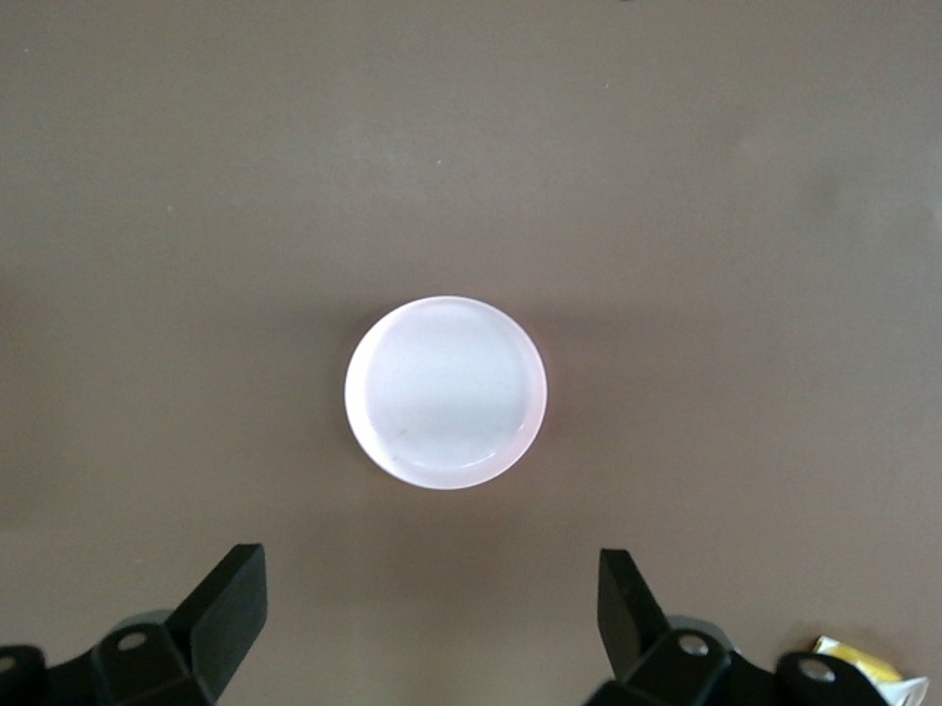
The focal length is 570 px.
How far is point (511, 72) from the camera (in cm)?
48.3
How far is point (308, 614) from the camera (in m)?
0.585
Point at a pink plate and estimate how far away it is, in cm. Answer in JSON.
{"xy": [445, 391], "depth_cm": 53.8}
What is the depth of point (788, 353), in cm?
54.9
